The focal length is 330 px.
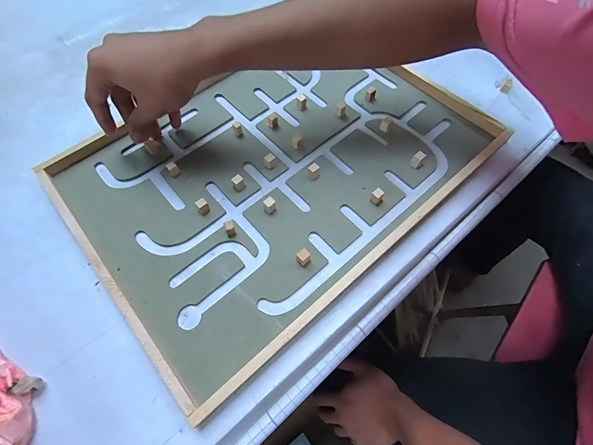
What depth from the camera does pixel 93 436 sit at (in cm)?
24.3

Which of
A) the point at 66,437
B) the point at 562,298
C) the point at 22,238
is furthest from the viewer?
the point at 562,298

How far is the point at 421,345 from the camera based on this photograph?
0.981m

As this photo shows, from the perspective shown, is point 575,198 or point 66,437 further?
point 575,198

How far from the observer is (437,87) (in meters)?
0.377

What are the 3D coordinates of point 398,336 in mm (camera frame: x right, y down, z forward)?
(297, 331, 955)

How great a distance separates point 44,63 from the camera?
43.7 cm

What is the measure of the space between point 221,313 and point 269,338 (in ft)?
0.150

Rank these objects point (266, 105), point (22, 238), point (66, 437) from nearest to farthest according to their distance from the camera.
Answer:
1. point (66, 437)
2. point (22, 238)
3. point (266, 105)

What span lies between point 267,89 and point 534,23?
269mm

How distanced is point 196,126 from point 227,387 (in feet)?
0.909

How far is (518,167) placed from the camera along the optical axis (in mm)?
344

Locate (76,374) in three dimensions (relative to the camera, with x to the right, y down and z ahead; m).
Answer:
(-0.174, 0.120, 0.260)

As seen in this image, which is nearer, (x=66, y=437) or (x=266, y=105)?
(x=66, y=437)

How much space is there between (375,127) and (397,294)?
0.188 metres

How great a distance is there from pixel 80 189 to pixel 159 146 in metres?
0.090

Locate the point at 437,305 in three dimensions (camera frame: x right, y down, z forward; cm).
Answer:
(43.8, 25.8, 102.0)

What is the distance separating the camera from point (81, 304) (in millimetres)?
284

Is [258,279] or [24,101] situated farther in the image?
[24,101]

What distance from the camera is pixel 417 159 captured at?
335 mm

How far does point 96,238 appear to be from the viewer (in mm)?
312

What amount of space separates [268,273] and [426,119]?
25.0cm

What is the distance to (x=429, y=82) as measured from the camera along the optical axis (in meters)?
0.380
